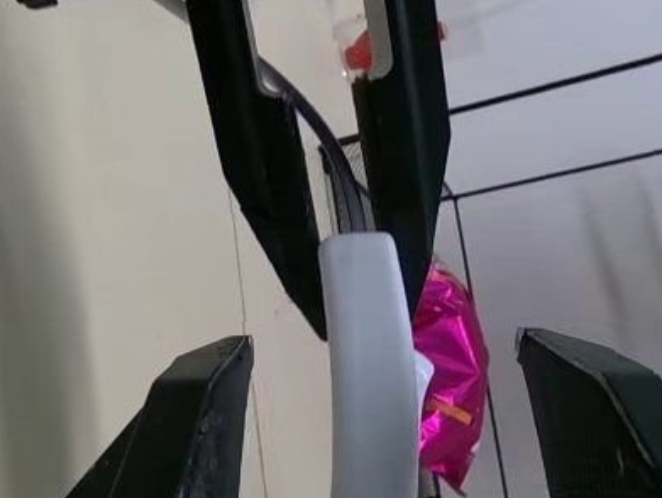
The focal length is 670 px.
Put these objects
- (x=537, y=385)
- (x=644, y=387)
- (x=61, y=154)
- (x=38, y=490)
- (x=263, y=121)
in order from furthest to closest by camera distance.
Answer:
1. (x=61, y=154)
2. (x=38, y=490)
3. (x=263, y=121)
4. (x=537, y=385)
5. (x=644, y=387)

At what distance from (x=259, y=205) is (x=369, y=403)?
45 mm

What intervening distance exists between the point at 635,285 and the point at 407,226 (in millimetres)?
610

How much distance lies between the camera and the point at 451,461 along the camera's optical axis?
0.54 m

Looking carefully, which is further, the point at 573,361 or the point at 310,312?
the point at 310,312

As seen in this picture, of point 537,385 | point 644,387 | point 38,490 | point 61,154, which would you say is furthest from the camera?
point 61,154

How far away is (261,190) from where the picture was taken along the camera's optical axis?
4.95 inches

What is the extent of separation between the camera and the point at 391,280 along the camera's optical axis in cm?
11.0

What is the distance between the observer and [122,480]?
0.216 ft

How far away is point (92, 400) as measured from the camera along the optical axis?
0.21 m

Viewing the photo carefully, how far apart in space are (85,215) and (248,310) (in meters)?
0.13

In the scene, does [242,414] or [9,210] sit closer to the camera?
[242,414]

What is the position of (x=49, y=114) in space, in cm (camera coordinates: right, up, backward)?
(-9.3, 4.5, -22.4)

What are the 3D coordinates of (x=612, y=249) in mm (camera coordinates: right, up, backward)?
(283, -1, -675)

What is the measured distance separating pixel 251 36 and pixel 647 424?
0.307ft

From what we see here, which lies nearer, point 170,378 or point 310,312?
point 170,378

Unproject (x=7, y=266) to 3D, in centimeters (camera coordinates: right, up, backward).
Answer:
(-9.2, -0.5, -18.9)

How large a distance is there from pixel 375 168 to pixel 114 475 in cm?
7.8

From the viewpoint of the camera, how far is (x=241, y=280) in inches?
13.34

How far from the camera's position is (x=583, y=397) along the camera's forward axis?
0.258ft

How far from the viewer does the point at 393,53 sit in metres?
0.12

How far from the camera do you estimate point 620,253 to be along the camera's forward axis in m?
0.67

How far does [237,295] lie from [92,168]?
0.11 metres
